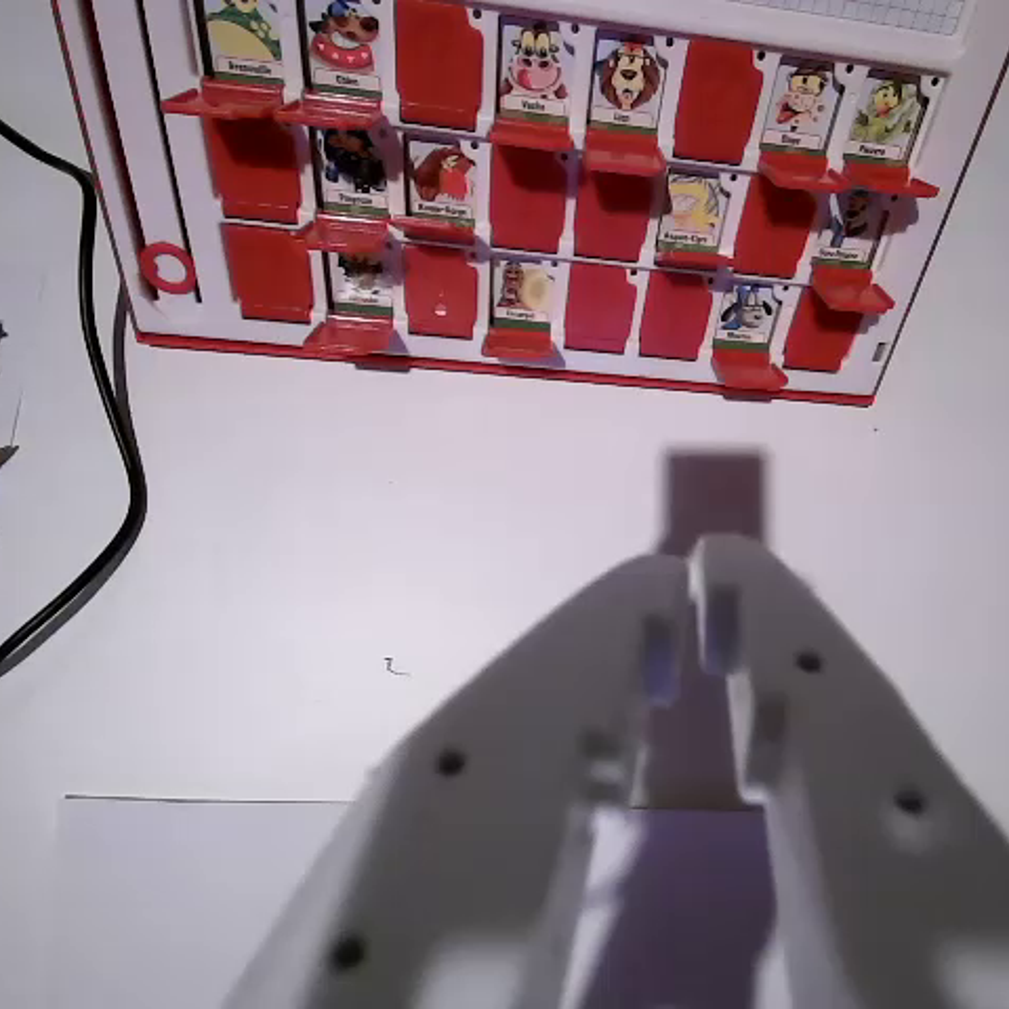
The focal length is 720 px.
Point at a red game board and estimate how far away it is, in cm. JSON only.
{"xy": [545, 169], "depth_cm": 26.1}
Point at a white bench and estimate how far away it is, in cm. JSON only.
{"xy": [356, 589], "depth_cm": 29.4}
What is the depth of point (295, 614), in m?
0.29
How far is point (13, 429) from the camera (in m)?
0.29
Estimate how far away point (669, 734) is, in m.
0.30
